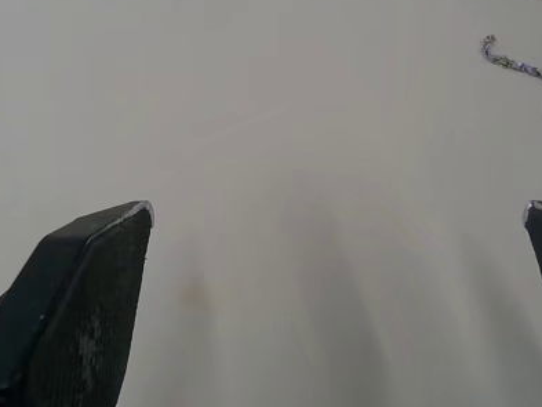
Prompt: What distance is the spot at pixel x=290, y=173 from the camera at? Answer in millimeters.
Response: 162mm

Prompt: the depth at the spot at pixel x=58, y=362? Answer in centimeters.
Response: 6.4cm

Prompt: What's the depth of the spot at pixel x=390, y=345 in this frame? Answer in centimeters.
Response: 14.0cm

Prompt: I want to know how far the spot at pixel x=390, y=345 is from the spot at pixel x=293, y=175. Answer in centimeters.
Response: 5.5cm

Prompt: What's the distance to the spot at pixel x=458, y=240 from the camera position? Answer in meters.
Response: 0.155m

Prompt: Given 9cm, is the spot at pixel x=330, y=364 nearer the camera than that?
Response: no

